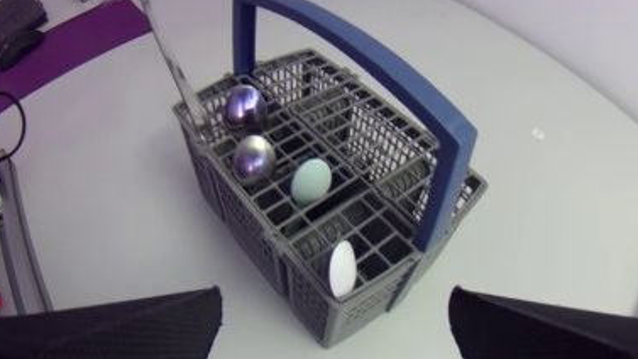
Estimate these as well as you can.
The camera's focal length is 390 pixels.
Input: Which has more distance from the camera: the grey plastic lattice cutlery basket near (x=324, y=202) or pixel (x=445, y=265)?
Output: Pixel (x=445, y=265)
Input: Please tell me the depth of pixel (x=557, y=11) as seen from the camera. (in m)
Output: 0.594 m
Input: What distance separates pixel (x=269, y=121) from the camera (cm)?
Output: 29.9 cm
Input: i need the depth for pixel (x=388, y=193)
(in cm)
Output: 25.6 cm
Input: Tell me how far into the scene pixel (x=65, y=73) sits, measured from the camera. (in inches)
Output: 21.4 in
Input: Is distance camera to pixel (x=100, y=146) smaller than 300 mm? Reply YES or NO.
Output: NO
